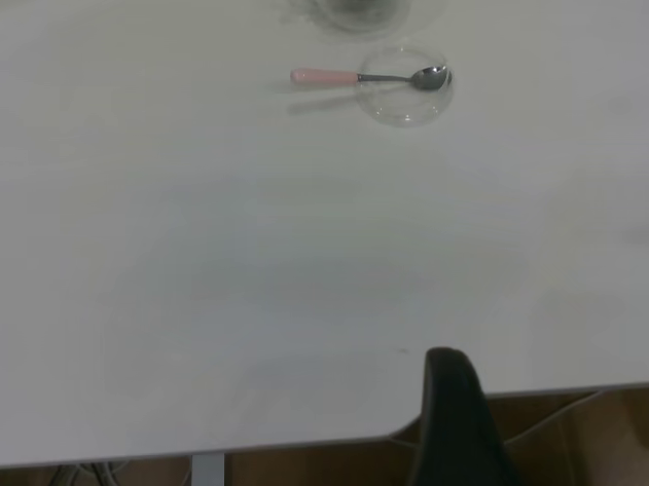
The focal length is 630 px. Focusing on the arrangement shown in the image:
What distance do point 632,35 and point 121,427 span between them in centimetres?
55.3

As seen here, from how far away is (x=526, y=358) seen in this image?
1.528 feet

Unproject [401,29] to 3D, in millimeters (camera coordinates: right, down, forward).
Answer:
(73, -202, 599)

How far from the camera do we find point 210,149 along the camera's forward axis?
0.550 m

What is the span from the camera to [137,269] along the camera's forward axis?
504 millimetres

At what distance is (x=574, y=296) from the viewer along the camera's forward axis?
1.588 feet

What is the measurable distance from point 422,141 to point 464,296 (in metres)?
0.145

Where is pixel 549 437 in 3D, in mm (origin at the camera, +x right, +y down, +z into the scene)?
(420, 364, 1179)

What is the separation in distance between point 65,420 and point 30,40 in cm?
36.7

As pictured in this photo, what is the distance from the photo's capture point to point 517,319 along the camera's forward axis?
0.478 meters

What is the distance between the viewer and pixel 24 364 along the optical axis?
18.66 inches

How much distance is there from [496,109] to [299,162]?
0.590 feet

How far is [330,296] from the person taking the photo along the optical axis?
490 millimetres

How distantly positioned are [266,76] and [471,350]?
306mm

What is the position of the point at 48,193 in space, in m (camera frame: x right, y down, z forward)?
(-0.231, -0.041, 0.536)

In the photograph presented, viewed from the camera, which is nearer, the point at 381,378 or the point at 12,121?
the point at 381,378

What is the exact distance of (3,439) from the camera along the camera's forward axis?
1.480ft

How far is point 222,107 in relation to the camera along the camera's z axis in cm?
56.8

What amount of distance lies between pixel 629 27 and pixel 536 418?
0.815m

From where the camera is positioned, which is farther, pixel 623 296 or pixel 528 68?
pixel 528 68

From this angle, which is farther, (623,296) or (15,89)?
(15,89)
